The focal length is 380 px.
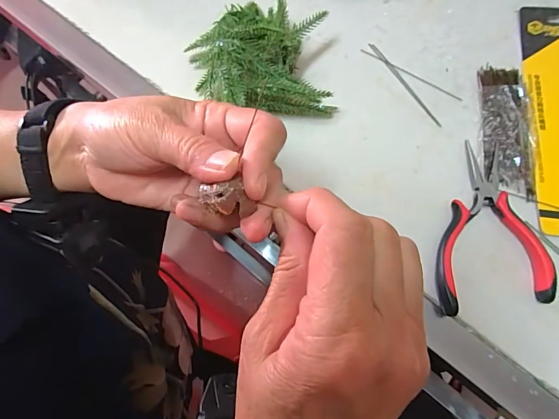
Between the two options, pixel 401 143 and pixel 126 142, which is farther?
pixel 401 143

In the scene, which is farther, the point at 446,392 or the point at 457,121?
the point at 446,392

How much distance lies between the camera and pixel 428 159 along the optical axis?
314mm

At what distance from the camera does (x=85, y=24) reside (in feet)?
1.175

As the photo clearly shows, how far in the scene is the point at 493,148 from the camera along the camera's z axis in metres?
0.311

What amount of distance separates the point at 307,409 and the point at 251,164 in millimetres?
100

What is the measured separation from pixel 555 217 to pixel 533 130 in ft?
0.246

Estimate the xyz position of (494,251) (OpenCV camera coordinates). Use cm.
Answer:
(16.7, 3.3, 29.3)

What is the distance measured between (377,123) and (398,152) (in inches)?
1.29

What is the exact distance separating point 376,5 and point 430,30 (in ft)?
0.188

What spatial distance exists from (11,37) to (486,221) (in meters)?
0.742

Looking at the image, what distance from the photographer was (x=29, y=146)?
229mm

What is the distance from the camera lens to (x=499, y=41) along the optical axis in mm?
347

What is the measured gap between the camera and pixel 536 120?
1.050ft

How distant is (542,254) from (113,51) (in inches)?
15.69

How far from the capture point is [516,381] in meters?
0.263

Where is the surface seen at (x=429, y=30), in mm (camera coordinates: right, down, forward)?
(141, -168, 352)

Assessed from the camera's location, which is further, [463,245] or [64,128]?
[463,245]

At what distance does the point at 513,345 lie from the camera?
0.271 m

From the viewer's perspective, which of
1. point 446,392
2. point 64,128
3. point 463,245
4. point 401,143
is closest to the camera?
point 64,128

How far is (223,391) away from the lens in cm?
19.3

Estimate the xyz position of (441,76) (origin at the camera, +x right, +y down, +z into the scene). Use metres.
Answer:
(0.147, -0.120, 0.341)

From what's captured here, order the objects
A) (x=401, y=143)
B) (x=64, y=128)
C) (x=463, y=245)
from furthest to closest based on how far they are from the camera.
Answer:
(x=401, y=143), (x=463, y=245), (x=64, y=128)
